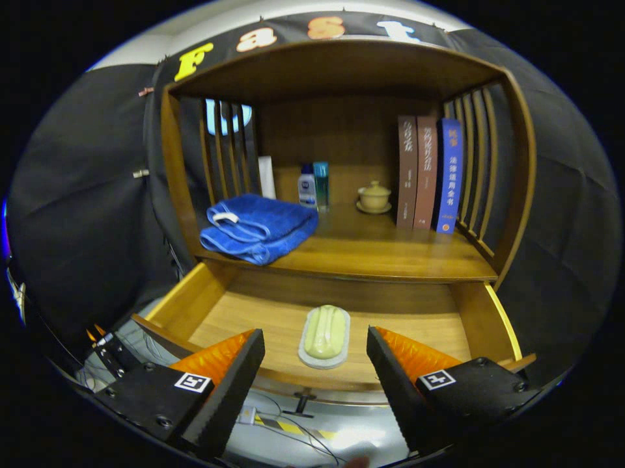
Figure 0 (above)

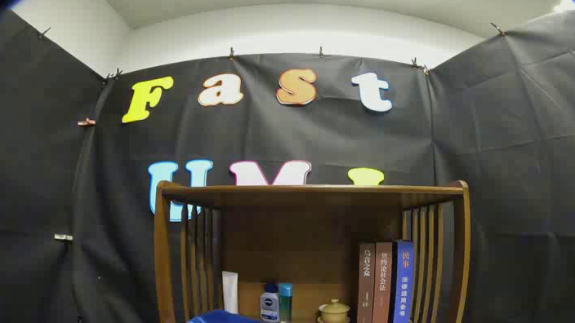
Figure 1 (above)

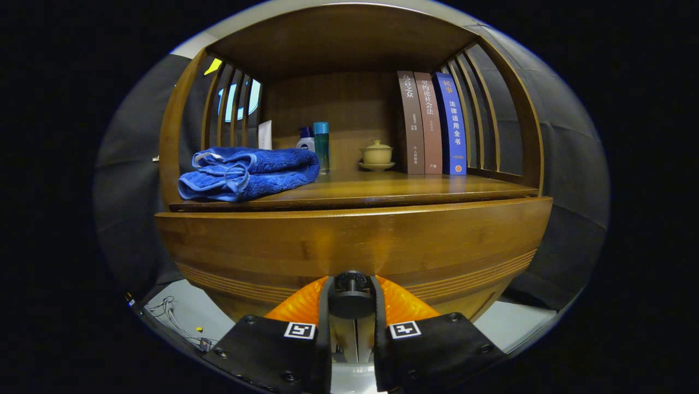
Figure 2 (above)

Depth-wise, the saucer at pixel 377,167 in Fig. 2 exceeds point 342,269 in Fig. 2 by 0.259 meters.
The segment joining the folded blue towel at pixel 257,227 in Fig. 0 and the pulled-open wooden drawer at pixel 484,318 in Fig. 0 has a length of 0.398 meters.
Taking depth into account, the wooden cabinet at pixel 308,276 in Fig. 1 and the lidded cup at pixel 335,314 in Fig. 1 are 0.153 meters apart.
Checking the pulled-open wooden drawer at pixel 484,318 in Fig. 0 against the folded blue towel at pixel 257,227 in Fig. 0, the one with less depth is the pulled-open wooden drawer.
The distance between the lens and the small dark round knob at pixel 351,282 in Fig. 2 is 0.122 meters.
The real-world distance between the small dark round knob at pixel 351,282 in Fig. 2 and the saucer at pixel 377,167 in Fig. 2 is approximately 0.317 meters.
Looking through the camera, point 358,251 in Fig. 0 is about 0.342 meters away.
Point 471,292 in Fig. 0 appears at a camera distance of 0.268 meters.
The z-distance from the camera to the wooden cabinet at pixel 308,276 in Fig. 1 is 0.677 meters.
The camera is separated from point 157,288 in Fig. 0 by 1.101 meters.
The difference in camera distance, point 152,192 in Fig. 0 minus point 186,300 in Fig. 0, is 0.702 meters.
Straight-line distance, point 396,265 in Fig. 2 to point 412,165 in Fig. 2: 0.251 meters.
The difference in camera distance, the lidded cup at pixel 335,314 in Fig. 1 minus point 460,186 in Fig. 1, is 0.147 meters.
